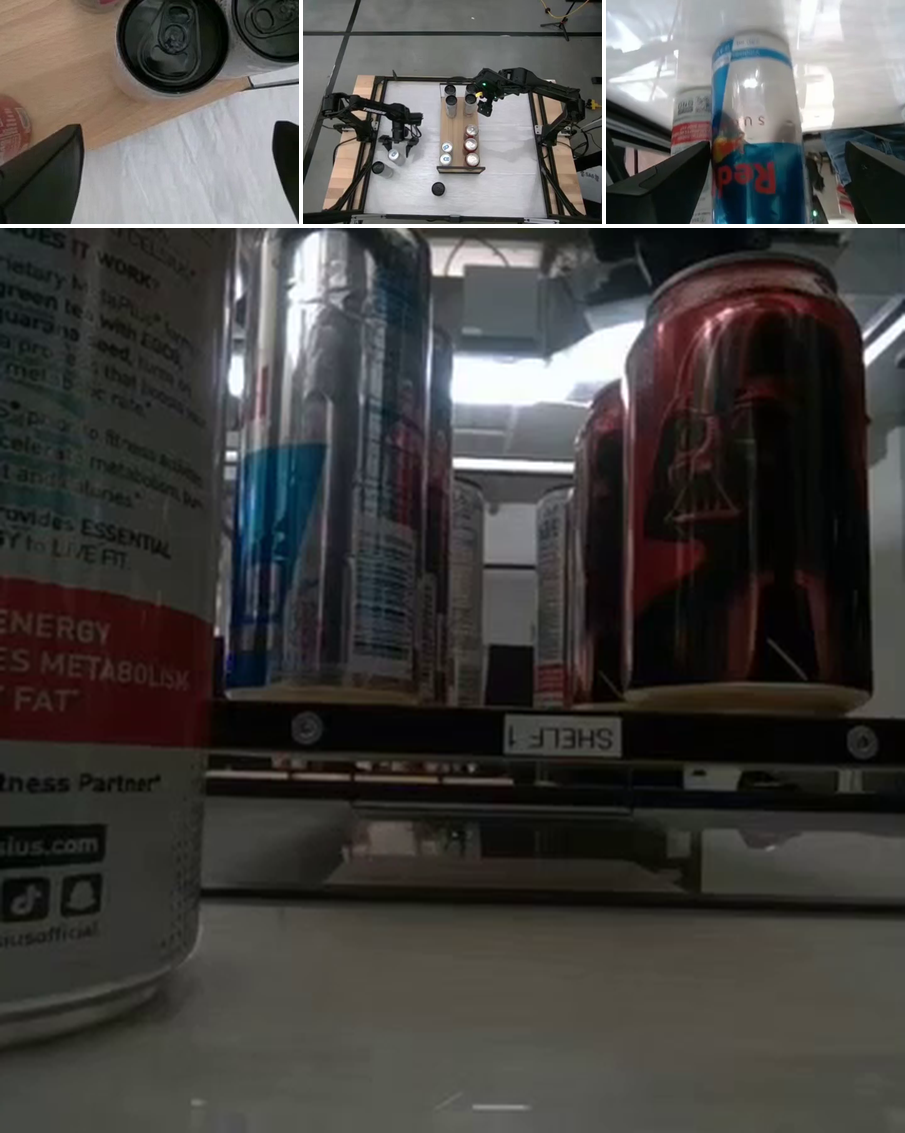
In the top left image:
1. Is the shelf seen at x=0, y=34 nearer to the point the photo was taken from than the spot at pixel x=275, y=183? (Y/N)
Y
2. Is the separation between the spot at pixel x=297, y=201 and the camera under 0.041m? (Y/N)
N
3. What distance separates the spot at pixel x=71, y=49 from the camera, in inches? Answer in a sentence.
The distance from the camera to the spot at pixel x=71, y=49 is 11.9in.
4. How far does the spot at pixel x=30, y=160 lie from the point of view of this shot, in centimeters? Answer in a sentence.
The range from the camera to the spot at pixel x=30, y=160 is 7.7cm.
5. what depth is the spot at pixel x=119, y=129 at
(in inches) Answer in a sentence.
The z-distance from the camera to the spot at pixel x=119, y=129 is 12.0in.
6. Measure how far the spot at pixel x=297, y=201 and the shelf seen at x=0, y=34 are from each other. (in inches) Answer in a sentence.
The straight-line distance between the spot at pixel x=297, y=201 and the shelf seen at x=0, y=34 is 11.0in.
